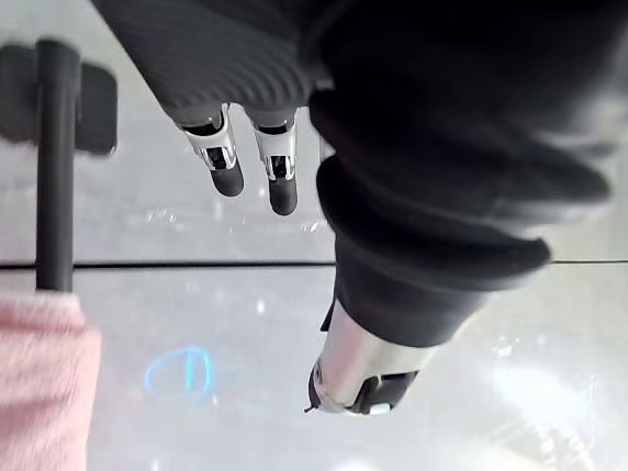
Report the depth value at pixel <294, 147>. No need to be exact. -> 15 centimeters
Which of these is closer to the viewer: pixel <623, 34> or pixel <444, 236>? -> pixel <623, 34>
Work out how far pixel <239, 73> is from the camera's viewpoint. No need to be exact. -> 8 centimeters
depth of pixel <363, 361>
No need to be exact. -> 9 centimeters
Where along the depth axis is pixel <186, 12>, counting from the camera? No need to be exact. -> 7 centimeters
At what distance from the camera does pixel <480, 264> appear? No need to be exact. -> 6 centimeters
